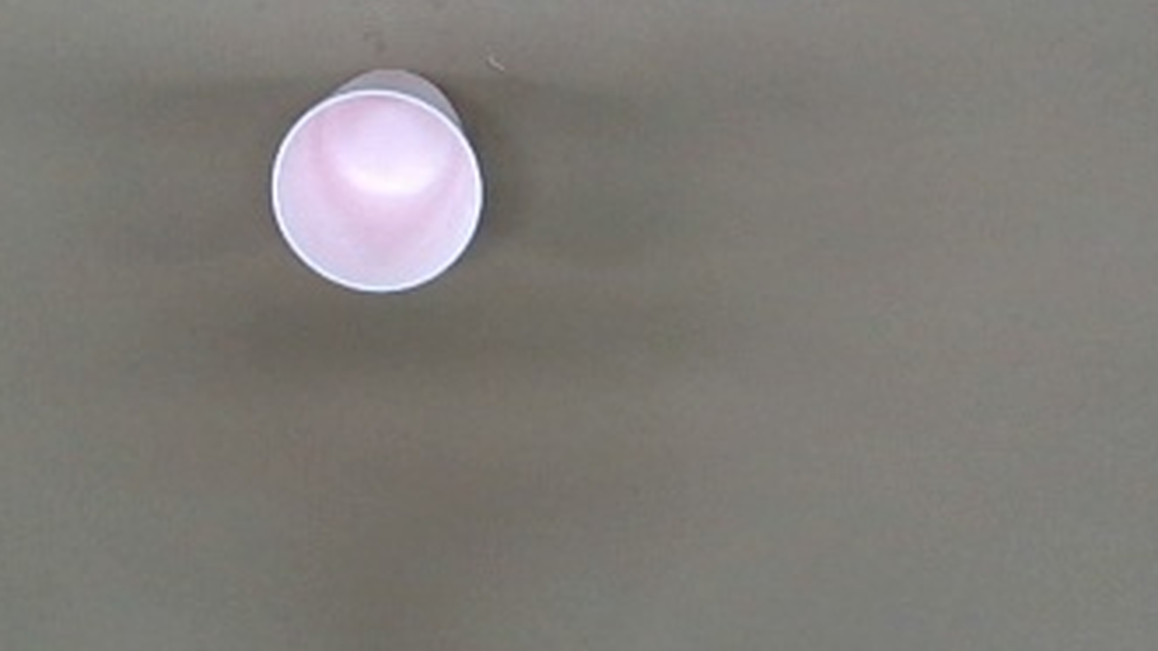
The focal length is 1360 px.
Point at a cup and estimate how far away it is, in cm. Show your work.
Location: (376, 183)
Opposite edges: (332, 92), (419, 284)
Span in the image = √((419 - 332)² + (284 - 92)²) = 211 px
Actual span ≈ 8.7 cm
Depth = focal length × actual span / span in the image = 1360 × 8.7 / 211 = 56.1 cm
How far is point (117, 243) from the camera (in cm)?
58.1
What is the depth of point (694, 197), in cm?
58.8
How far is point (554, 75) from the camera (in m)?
0.566
